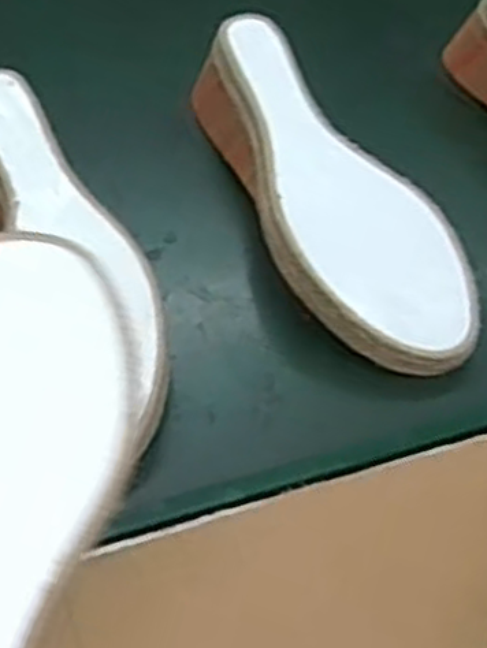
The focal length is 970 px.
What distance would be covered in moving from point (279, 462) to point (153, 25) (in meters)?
0.361

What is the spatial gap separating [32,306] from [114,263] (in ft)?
0.579

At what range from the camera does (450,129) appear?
649 millimetres

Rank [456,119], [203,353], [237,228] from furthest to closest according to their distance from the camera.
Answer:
[456,119] > [237,228] > [203,353]

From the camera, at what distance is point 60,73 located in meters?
0.623

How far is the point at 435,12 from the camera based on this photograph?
0.724 meters

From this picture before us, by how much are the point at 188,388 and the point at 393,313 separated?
11.1 cm

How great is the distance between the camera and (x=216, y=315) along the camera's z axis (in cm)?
52.9

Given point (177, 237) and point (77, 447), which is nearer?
point (77, 447)

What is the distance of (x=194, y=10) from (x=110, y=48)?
7.6cm

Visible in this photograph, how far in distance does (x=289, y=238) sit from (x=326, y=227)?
22mm

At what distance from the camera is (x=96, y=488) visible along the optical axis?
10.87 inches

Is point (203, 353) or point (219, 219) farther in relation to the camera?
point (219, 219)

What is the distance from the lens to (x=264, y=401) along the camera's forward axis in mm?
498

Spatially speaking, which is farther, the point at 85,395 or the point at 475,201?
the point at 475,201

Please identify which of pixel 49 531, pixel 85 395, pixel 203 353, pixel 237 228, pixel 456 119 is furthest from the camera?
pixel 456 119

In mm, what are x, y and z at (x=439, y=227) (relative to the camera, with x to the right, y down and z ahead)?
(104, -52, 527)

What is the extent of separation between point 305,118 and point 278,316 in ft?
0.367

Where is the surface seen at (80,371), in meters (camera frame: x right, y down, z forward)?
(-0.051, 0.015, 0.297)

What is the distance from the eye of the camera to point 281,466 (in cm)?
46.9

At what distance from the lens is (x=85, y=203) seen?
0.502 metres

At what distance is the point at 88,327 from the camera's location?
30.7 centimetres

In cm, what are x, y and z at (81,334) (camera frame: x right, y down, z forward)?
(-5.1, 0.3, 30.4)
